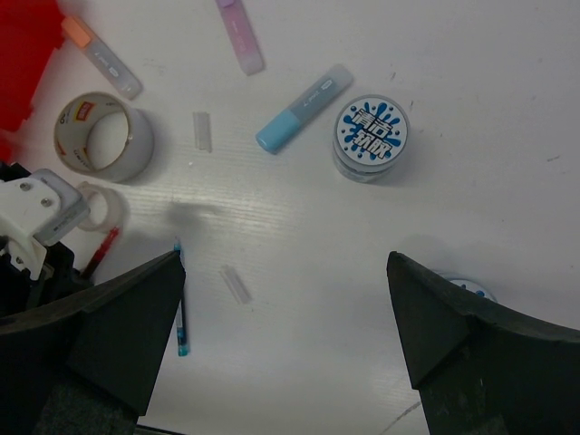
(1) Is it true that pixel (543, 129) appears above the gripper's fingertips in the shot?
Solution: yes
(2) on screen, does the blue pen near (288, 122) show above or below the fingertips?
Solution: above
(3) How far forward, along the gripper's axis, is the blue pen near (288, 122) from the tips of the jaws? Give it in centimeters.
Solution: 22.2 centimeters
